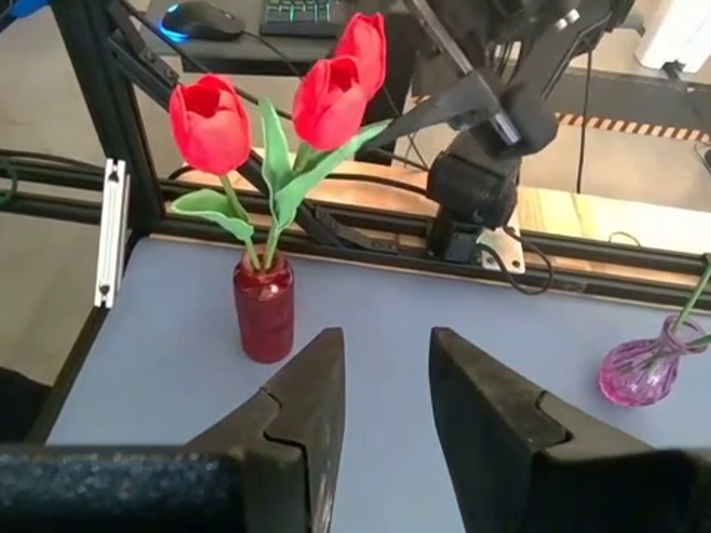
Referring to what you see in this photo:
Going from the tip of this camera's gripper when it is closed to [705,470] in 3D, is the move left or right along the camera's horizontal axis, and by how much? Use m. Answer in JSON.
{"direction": "right", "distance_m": 0.018}

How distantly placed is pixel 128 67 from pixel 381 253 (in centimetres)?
31.6

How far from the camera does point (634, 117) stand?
2362 millimetres

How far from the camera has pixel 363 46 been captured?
0.845ft

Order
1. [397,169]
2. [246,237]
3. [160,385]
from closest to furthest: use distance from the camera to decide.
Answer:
[246,237]
[160,385]
[397,169]

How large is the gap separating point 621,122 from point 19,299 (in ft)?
8.613

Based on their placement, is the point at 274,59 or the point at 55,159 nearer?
the point at 55,159

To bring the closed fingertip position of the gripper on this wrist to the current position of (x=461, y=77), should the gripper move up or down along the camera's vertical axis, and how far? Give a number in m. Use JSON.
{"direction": "up", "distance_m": 0.134}

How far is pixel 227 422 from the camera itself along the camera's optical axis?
0.209 ft

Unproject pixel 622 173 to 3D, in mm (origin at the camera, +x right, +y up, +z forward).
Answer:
(1189, 412, 2149)

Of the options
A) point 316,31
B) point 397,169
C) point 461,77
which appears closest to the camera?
point 461,77

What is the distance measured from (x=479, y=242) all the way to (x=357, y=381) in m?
0.217

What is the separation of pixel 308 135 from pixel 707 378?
0.524m

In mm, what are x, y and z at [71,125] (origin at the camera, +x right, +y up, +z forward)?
(-1215, 606, 2005)

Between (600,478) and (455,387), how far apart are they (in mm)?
39

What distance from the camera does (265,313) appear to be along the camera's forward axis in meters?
0.407

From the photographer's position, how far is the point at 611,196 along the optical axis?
204.0cm

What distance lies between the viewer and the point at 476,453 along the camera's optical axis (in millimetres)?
76

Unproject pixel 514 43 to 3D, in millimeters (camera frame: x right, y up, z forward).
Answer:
(102, 143, 309)

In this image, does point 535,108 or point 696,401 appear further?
point 696,401

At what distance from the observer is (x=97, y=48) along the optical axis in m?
0.380

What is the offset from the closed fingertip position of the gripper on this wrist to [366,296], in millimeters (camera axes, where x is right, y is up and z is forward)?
(4, -15, 432)

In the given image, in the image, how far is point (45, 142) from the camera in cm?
191.9

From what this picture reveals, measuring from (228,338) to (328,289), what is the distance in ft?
0.401

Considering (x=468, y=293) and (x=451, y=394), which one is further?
(x=468, y=293)

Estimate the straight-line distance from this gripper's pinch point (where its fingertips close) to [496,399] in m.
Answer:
0.040

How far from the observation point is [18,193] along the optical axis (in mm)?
567
